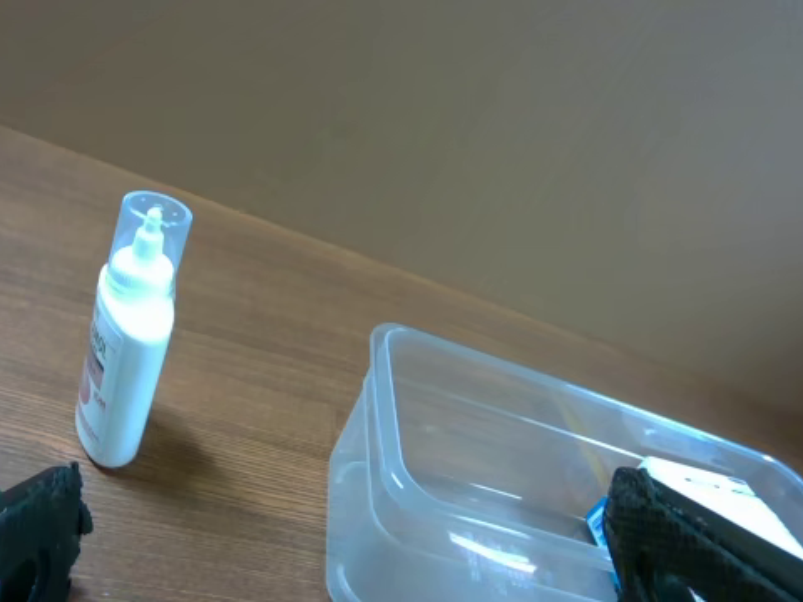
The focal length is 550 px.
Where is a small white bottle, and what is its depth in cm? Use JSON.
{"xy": [132, 323], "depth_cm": 23.5}
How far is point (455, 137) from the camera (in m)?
0.56
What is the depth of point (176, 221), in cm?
23.8
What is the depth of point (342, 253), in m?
0.62
